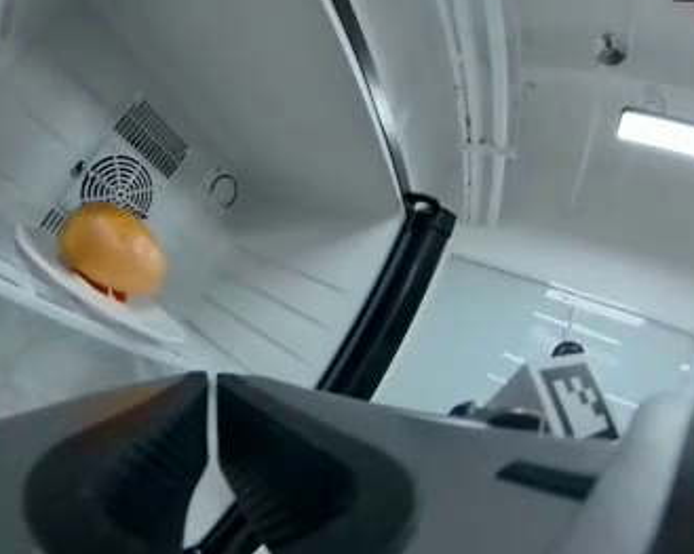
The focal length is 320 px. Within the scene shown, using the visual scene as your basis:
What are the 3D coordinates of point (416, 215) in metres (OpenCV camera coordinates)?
(0.079, -0.066, 0.370)

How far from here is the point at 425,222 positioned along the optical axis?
1.200 ft

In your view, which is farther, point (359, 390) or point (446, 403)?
point (446, 403)

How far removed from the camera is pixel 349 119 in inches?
9.73

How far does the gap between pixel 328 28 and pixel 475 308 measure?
10.061ft

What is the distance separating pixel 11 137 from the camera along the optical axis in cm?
14.5

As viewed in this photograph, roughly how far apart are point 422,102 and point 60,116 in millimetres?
2153

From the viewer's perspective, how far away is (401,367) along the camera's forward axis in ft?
9.612

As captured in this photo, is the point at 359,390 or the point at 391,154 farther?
the point at 359,390

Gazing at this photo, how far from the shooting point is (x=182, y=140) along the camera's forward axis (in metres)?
0.299

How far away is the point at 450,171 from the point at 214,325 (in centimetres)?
267.0

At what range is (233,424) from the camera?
3.91 inches

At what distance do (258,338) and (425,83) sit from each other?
206.4 centimetres

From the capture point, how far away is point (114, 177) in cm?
24.2

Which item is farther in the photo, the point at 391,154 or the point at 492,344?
the point at 492,344

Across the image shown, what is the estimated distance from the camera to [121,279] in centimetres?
18.6

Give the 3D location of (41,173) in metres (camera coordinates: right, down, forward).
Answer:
(-0.260, -0.085, 0.180)

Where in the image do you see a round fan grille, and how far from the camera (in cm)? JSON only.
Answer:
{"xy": [108, 184], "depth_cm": 23.8}
